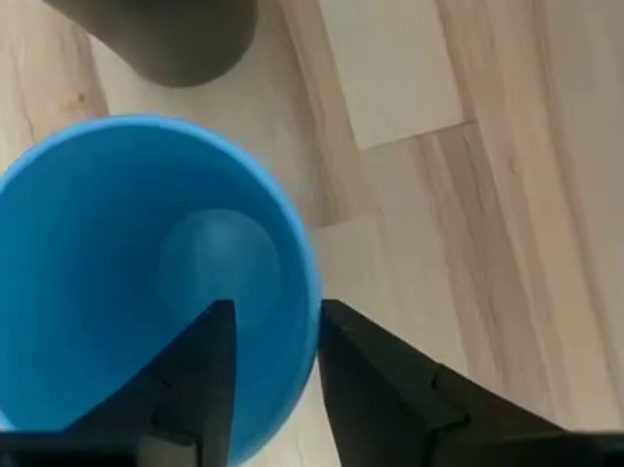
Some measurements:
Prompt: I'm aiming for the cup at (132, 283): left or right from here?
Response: Left!

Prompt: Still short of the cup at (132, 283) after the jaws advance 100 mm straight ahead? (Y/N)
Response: N

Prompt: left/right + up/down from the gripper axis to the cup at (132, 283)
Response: Left 46 mm, then down 27 mm

